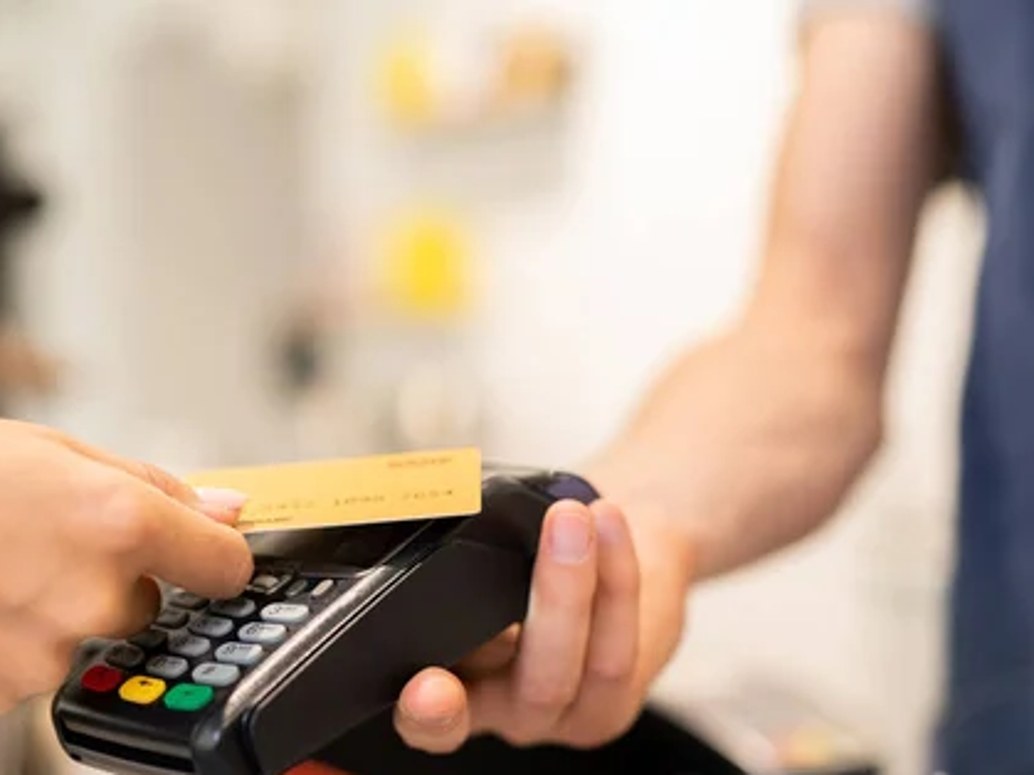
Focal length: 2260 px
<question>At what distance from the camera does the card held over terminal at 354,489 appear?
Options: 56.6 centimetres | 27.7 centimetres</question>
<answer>56.6 centimetres</answer>
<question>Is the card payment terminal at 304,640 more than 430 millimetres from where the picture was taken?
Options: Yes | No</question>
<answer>Yes</answer>
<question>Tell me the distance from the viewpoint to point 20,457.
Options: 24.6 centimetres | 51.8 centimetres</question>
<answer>51.8 centimetres</answer>
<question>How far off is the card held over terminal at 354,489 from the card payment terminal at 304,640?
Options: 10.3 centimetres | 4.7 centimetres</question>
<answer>4.7 centimetres</answer>
